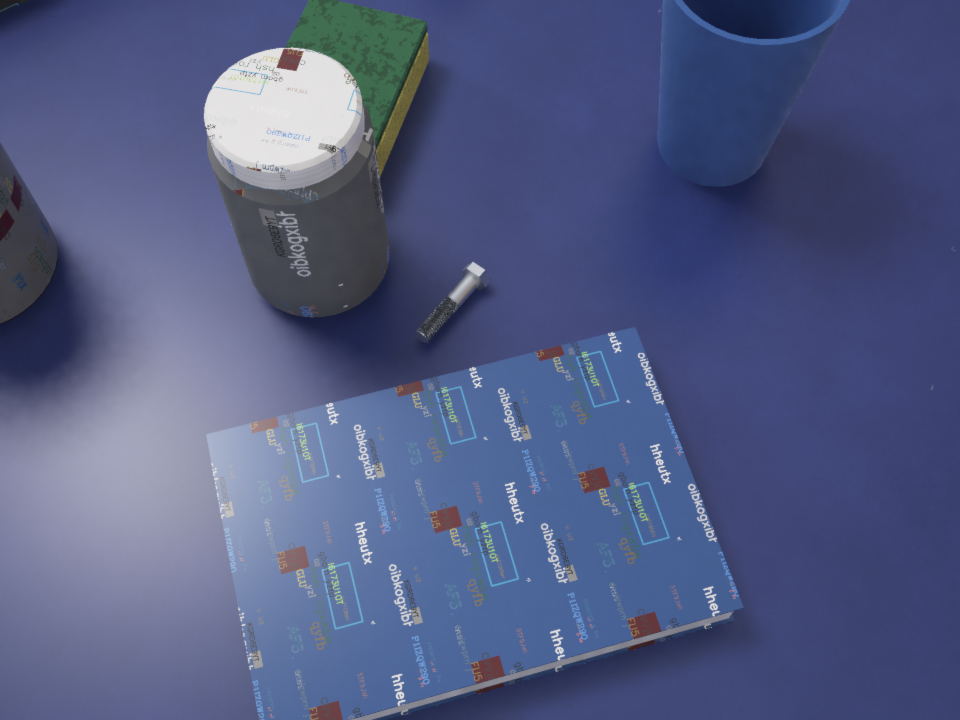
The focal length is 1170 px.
Is the camera more than 10 inches away from the book near (464, 533)? (Y/N)
Answer: Y
What's the camera's distance to point (27, 653)? Tell me briefly.
Answer: I'd say 18.9 inches.
Let me know the depth of the bolt near (454, 300). Tell me briefly.
Answer: The camera is 21.4 inches from the bolt near (454, 300).
Point (358, 82) and point (243, 513): which of them is farther from the lens? Tell me briefly.
Answer: The more distant is point (358, 82).
Guess how far the jar near (299, 179) is from the lens. Tell me briefly.
Answer: I'd estimate 17.9 inches.
camera to point (776, 122) distance pls
Tell me briefly.
Answer: 21.2 inches from the camera.
